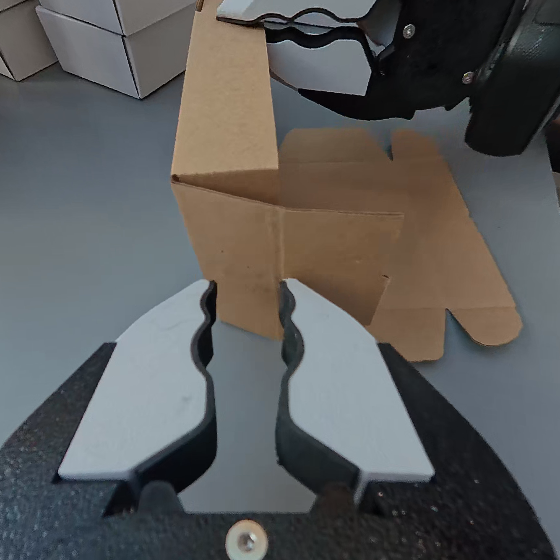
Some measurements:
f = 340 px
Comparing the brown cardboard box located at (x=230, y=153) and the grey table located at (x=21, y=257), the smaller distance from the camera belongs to the brown cardboard box.
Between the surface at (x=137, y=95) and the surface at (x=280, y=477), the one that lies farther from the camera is the surface at (x=137, y=95).
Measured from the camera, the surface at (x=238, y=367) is 19 cm away.
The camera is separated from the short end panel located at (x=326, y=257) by 14 cm.
